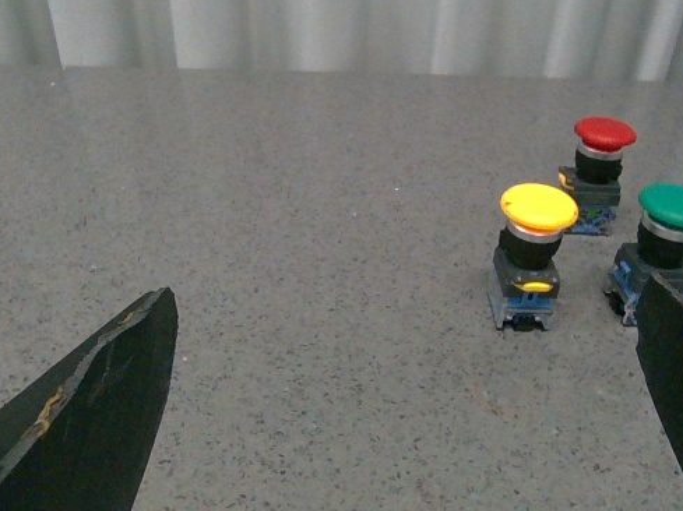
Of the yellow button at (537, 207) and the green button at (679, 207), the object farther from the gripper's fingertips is the green button.
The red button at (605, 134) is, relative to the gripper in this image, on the right.
